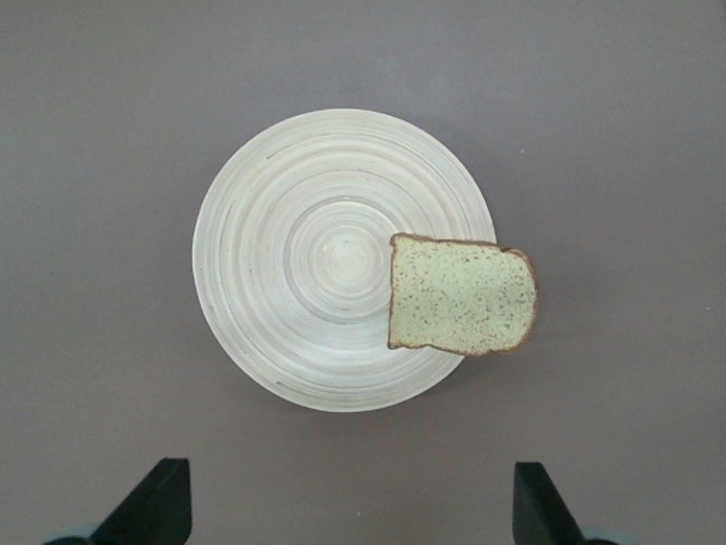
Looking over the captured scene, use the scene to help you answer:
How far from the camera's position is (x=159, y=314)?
0.596 meters

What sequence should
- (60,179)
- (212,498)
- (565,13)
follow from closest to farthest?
1. (565,13)
2. (60,179)
3. (212,498)

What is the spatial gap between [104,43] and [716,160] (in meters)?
0.625

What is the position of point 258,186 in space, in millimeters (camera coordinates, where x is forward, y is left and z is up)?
(545, 103, 85)

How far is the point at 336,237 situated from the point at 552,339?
25.2 centimetres

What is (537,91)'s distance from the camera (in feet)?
1.752

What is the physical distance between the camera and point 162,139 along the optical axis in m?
0.566

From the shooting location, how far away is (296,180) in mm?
548

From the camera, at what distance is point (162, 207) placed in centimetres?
57.8

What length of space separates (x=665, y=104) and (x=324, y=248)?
1.217 ft

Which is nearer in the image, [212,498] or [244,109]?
[244,109]

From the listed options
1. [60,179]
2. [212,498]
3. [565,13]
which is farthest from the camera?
[212,498]

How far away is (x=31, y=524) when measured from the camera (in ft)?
2.100

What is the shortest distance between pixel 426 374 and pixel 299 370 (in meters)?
0.132

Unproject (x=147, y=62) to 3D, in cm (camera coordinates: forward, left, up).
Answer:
(55.4, 21.5, 21.0)

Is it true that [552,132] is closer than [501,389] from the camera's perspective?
Yes

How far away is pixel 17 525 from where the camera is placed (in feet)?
2.105

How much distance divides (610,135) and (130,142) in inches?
19.14

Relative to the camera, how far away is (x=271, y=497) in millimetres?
620

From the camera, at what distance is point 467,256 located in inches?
20.24

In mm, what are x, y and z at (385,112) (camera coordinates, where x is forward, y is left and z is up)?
(549, -23, 161)

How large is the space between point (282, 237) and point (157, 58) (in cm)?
21.6
